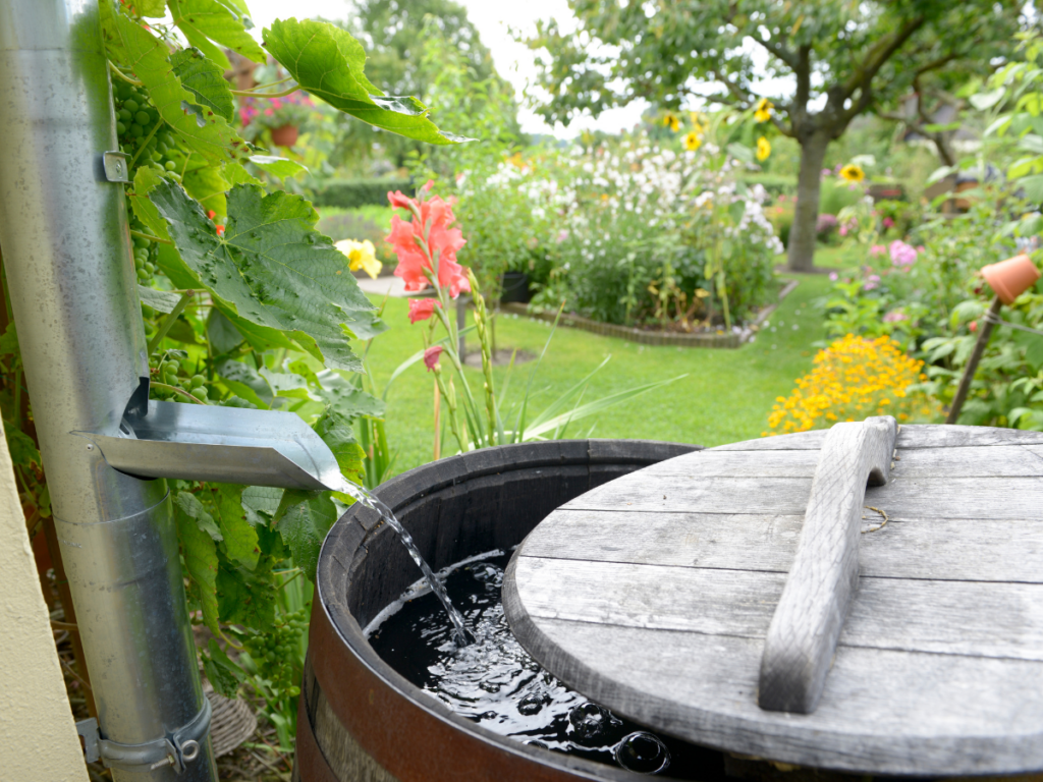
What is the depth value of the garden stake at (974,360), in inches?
72 inches
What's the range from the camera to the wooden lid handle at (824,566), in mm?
878 millimeters
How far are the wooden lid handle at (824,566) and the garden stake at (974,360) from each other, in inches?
46 inches
